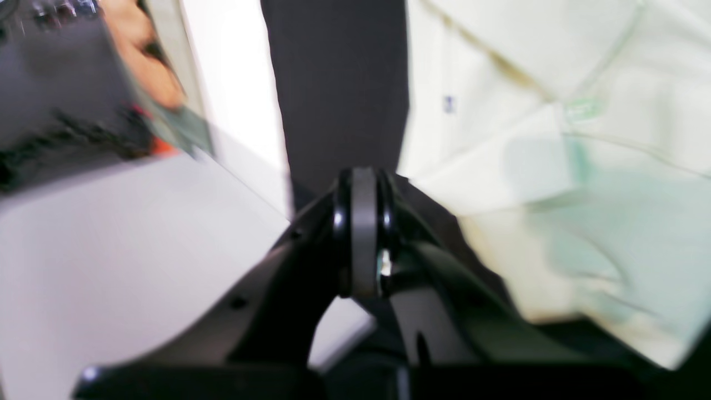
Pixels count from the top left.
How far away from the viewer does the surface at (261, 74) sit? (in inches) around 14.5 in
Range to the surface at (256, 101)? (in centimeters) around 41.2 cm
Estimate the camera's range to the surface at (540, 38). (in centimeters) around 15.0 cm
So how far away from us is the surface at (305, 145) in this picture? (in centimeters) around 37.2 cm
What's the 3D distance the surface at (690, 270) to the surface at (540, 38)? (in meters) around 0.140 m
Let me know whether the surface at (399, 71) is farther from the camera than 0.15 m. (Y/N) Y
